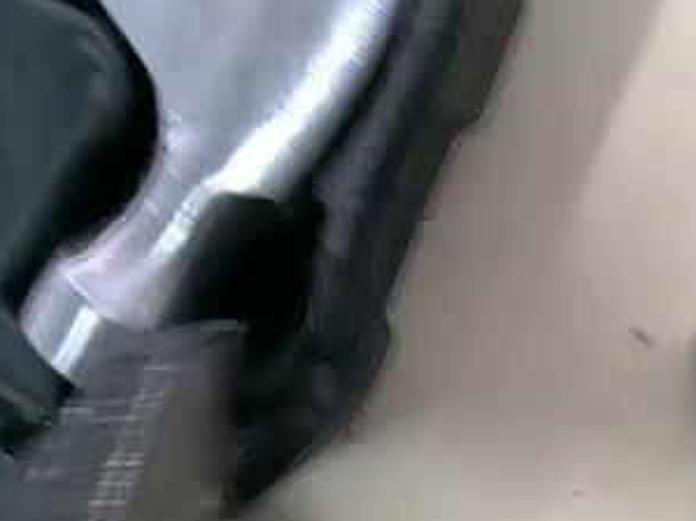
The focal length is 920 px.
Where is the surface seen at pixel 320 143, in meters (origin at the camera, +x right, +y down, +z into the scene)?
(-0.003, -0.012, 0.099)

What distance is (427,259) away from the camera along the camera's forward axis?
11.6 centimetres

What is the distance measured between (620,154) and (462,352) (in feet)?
0.100

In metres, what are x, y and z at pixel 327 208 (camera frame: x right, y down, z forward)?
(-0.002, -0.006, 0.102)

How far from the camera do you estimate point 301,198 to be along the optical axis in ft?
0.340

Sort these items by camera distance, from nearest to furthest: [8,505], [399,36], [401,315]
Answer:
[8,505], [399,36], [401,315]

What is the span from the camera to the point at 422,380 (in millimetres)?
117

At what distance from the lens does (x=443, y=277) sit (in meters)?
0.115

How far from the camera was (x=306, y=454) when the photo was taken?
0.117 m

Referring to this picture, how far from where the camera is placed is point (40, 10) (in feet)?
0.369

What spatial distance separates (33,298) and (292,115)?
4.2 centimetres

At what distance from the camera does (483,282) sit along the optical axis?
114 millimetres

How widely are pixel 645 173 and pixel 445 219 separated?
2.5cm

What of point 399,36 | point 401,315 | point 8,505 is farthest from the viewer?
point 401,315

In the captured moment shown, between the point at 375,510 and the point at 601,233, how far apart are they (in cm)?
4.6

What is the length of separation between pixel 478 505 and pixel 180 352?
43 millimetres

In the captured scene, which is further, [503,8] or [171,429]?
[503,8]

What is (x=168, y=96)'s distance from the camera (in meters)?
0.104

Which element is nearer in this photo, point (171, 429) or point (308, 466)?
point (171, 429)

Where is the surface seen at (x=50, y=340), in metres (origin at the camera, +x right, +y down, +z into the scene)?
(-0.035, 0.010, 0.112)

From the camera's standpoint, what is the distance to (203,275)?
10.6 centimetres

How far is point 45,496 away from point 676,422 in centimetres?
7.0
